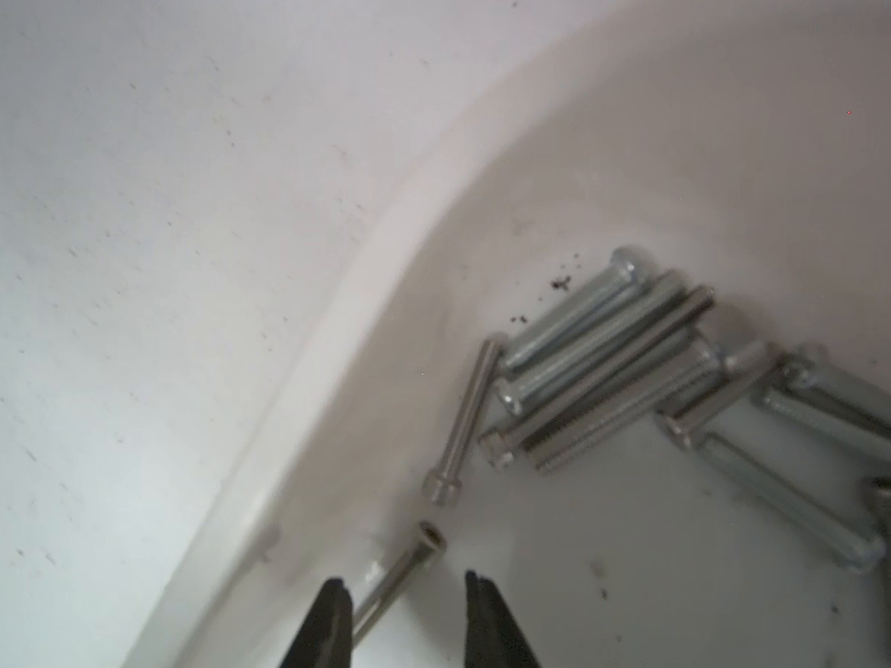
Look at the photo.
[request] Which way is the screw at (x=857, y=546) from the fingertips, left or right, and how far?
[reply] Right by 89 mm.
